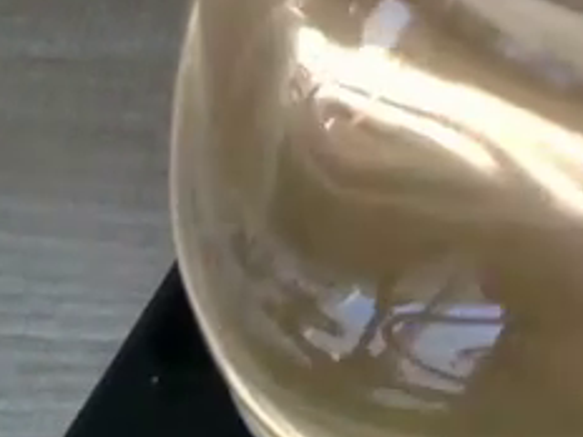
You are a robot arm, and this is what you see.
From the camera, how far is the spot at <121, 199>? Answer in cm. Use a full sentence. The estimated depth of the spot at <121, 199> from the camera is 21.5 centimeters.
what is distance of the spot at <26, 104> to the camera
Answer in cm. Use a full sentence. From the viewpoint of this photo, the spot at <26, 104> is 23.2 centimeters away.
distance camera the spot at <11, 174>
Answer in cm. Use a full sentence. Looking through the camera, the spot at <11, 174> is about 22.4 centimeters away.
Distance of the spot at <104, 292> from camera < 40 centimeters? yes
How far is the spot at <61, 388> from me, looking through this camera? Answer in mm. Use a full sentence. The depth of the spot at <61, 388> is 198 millimeters.
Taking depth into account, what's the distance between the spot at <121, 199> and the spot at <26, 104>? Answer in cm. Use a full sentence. Going straight from the spot at <121, 199> to the spot at <26, 104> covers 4.2 centimeters.
